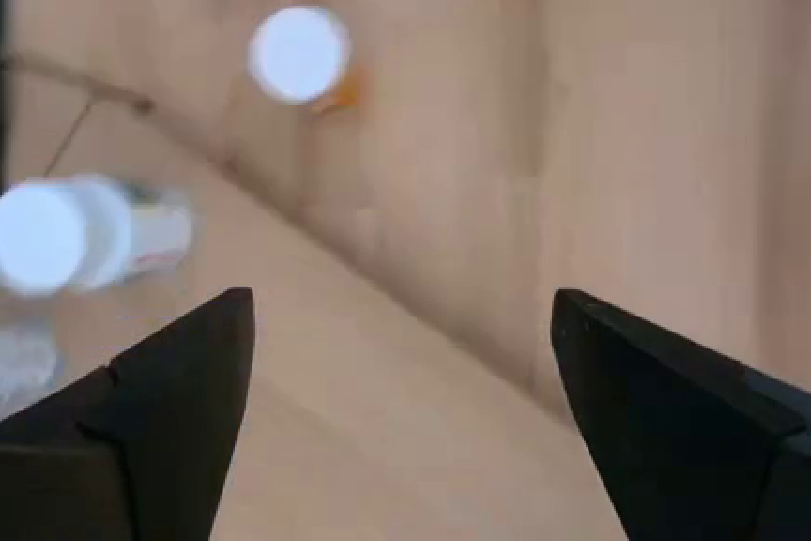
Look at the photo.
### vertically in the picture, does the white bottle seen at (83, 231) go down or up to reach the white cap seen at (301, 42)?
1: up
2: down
1

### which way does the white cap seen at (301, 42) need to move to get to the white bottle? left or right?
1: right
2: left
2

